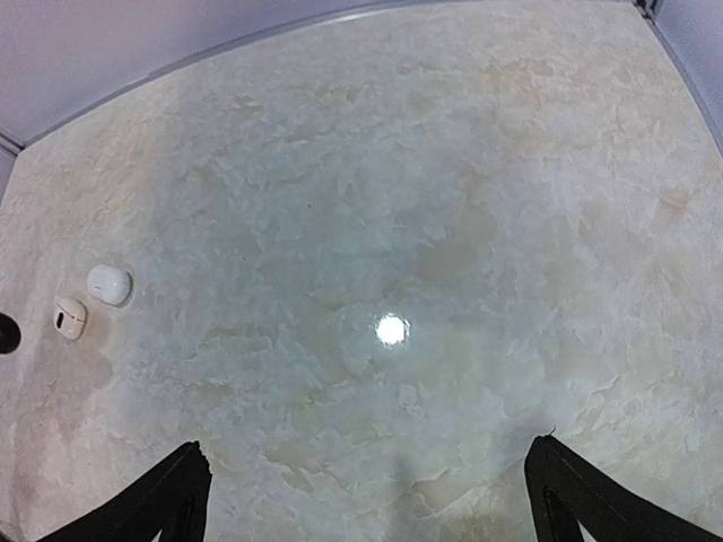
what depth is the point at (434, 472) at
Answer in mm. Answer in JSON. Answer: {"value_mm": 255}
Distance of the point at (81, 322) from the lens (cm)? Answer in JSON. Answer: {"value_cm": 35.8}
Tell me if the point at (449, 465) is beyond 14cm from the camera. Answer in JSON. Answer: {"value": true}
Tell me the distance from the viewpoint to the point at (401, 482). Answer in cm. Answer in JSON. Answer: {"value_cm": 25.7}
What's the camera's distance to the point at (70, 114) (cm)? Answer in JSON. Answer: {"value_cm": 52.4}
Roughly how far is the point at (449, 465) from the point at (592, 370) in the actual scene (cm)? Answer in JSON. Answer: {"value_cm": 12.9}
